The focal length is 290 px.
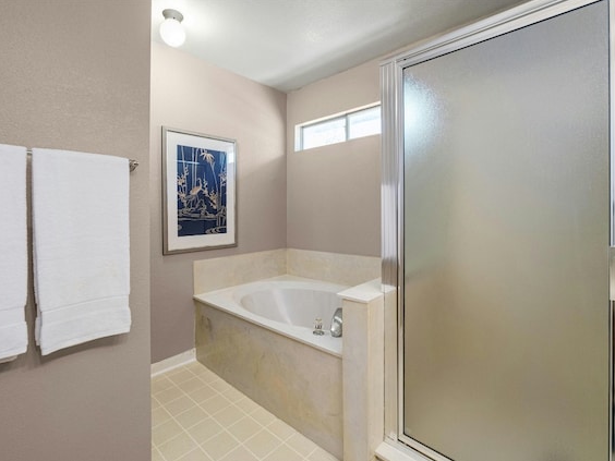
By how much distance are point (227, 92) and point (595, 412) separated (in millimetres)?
3177

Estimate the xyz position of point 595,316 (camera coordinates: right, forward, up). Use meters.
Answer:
(1.00, 1.02, -0.30)

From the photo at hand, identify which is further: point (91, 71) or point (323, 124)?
point (323, 124)

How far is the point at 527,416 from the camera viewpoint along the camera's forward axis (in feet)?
3.79

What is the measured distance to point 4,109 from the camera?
0.85 meters

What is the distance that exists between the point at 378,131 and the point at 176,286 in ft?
7.34

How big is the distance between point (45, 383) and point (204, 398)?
4.36 ft

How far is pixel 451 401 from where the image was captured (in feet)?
4.39

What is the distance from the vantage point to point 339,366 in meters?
1.55

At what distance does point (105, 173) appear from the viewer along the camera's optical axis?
1.00 m

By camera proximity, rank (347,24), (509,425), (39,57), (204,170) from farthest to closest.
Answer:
(204,170), (347,24), (509,425), (39,57)

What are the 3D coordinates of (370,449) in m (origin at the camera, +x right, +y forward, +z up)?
(0.30, 1.41, -1.06)

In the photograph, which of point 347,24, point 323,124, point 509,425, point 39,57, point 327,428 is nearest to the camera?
point 39,57

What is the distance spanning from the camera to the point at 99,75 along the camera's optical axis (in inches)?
40.1

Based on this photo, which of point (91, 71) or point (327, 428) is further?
point (327, 428)

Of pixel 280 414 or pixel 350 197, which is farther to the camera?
pixel 350 197

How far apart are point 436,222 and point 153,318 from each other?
2205mm

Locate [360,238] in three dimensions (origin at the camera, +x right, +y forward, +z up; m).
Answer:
(0.50, 2.75, -0.07)

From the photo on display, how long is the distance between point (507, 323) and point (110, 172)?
5.28ft

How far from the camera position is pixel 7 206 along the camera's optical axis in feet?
2.68

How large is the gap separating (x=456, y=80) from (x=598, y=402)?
4.36 ft

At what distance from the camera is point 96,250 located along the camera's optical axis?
984mm

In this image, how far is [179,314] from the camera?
248cm
